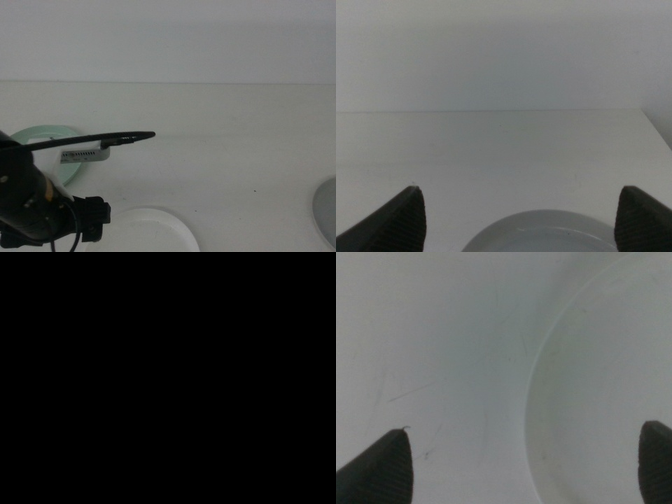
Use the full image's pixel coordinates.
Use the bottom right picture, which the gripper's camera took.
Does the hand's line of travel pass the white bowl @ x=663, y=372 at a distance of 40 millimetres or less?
Nope
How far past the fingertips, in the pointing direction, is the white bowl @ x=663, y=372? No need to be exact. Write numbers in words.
Seventy-six millimetres
